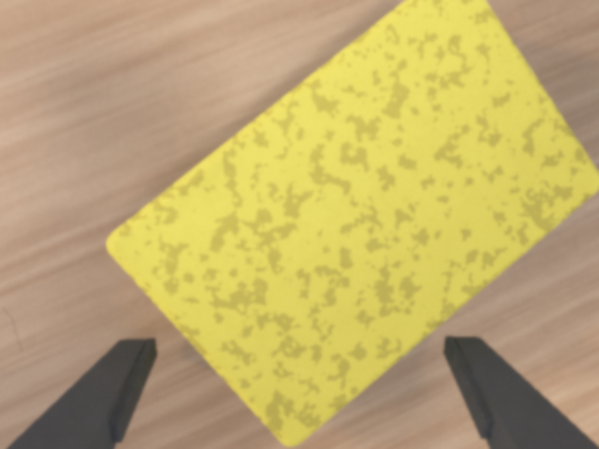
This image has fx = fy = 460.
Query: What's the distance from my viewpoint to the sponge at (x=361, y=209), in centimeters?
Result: 9.9
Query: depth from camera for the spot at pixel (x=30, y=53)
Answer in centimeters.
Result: 11.4
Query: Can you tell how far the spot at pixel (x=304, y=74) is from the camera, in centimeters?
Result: 12.4
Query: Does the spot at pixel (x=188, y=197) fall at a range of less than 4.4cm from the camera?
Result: no
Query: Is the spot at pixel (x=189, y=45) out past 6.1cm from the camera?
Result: yes
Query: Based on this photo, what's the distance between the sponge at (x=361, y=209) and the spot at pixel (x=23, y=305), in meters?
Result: 0.093
